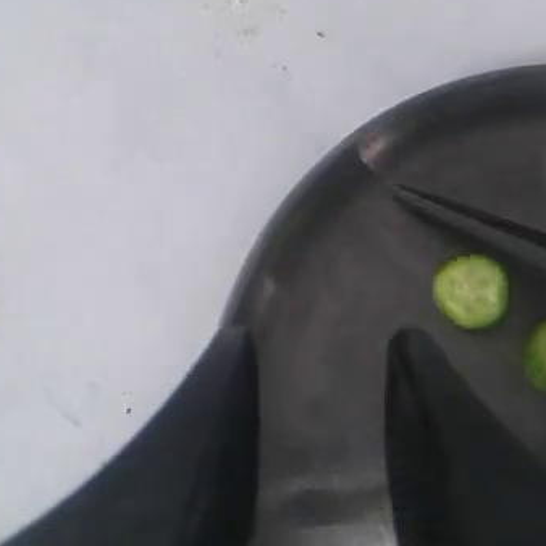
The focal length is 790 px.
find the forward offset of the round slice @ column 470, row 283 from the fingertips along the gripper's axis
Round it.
13 cm
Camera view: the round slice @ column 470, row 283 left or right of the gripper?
right
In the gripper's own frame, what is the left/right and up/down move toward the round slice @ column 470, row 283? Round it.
right: 5 cm, then down: 5 cm
